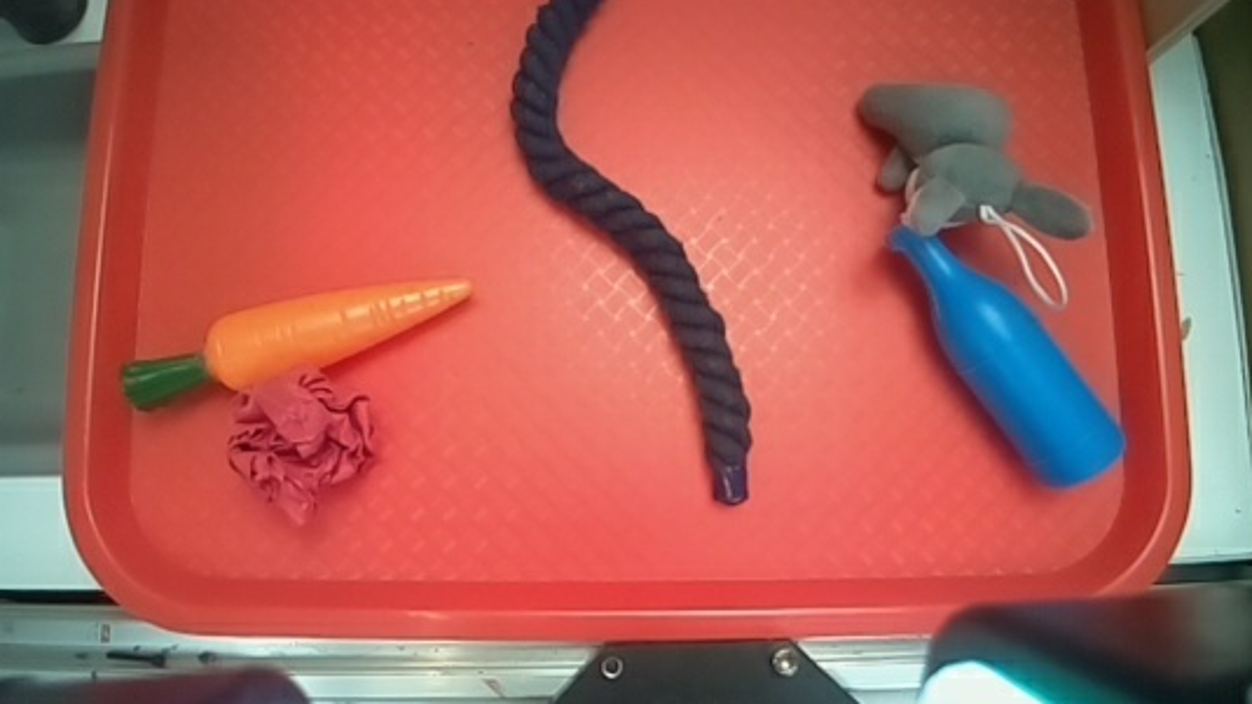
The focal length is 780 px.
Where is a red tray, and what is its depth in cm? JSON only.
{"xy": [633, 585], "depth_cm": 27.5}
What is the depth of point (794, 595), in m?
0.27
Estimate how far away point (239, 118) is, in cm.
29.2
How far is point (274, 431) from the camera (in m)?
0.26
